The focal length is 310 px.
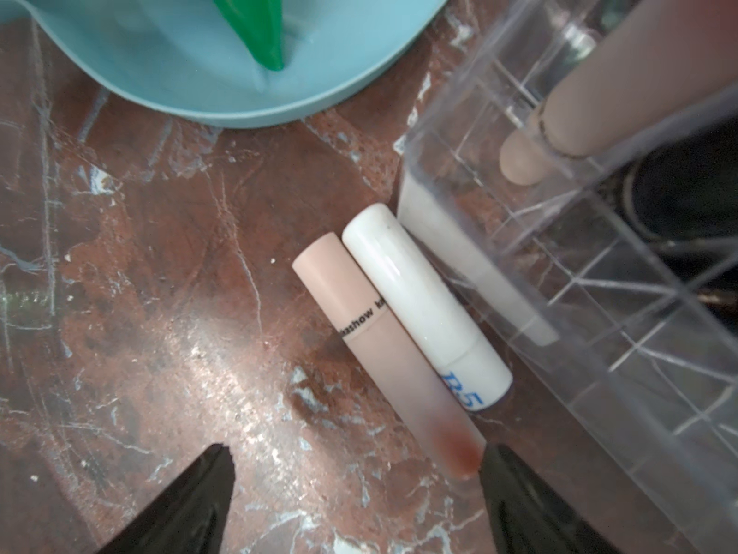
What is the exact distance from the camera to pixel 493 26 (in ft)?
0.356

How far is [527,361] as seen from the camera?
0.370 feet

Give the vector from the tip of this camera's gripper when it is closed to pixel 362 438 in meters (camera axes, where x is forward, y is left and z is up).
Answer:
(0.024, -0.001, -0.006)

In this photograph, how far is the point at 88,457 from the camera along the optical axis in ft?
0.415

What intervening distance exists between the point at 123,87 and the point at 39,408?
0.130m

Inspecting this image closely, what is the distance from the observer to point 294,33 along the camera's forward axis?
0.363 ft

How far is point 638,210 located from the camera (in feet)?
0.230

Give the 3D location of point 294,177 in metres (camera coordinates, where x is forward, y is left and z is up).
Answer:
(0.116, 0.028, 0.035)

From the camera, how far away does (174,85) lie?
111mm

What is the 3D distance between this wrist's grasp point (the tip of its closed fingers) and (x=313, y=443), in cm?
3.2

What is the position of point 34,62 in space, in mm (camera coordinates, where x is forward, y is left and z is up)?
(120, 136, 81)

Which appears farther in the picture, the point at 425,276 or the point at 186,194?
the point at 186,194

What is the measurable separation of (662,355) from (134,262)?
7.68 inches

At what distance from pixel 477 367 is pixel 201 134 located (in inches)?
4.98

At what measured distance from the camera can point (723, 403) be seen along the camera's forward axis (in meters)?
0.108

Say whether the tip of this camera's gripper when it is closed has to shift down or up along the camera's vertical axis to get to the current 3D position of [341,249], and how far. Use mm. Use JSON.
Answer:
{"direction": "up", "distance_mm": 60}

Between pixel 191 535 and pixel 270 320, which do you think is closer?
pixel 191 535

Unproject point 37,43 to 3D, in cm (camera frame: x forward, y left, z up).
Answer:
(12.0, 13.5, 8.8)

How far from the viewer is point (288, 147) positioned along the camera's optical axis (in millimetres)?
116

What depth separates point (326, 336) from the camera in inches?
4.65

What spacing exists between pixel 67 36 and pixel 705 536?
0.262 m

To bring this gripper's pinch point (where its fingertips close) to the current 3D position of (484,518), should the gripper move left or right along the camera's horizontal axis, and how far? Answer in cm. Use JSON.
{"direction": "right", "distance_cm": 4.7}

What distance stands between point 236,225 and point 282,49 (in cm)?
6.0

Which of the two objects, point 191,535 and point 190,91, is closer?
point 191,535

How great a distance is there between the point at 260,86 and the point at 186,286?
7.6 centimetres
